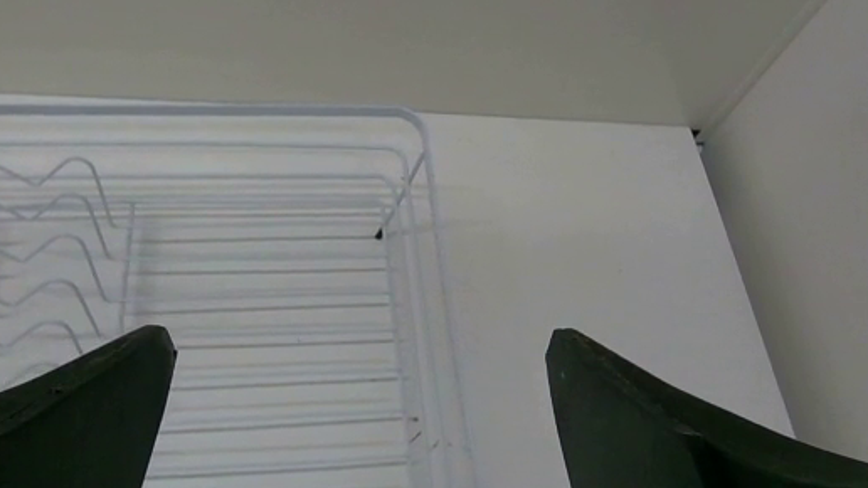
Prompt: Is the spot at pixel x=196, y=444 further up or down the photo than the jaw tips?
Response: down

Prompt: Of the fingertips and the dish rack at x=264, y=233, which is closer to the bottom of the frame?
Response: the fingertips

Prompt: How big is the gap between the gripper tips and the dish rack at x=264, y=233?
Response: roughly 39.1 cm

